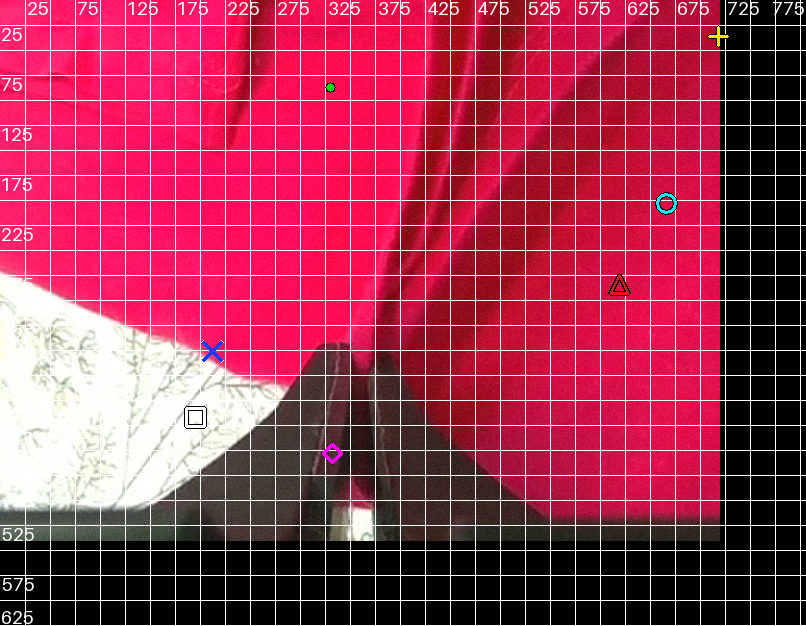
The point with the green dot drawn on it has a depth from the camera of 8.5in.
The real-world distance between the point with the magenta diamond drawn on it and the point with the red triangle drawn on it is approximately 3.7in.
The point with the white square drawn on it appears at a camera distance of 9.3in.
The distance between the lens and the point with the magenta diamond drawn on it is 3.8in.
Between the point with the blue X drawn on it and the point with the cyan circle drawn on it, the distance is 4.9in.
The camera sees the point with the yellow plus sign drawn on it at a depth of 6.6in.
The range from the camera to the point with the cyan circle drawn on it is 6.7in.
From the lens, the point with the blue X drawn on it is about 9.0in away.
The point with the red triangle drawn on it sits 6.7in from the camera.
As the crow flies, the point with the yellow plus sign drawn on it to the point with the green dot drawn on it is 3.7in.
